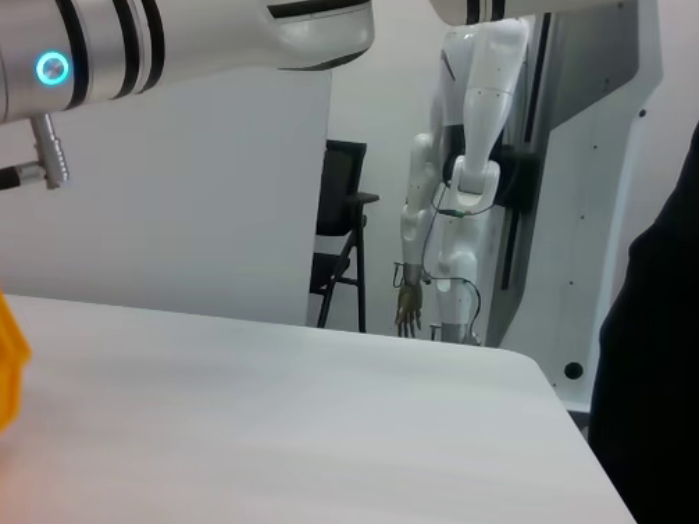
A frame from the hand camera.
shallower of pixel x=581, y=370 and pixel x=398, y=131: Pixel x=581, y=370
pixel x=578, y=61 distance from viewpoint: 1.96 m
pixel x=380, y=223 camera distance: 2.78 m
true distance pixel x=380, y=223 to pixel x=352, y=252: 0.13 m
lens-to-pixel x=352, y=252 distance: 2.76 m
nearer to lens (pixel x=399, y=255 / pixel x=3, y=203): Pixel x=3, y=203
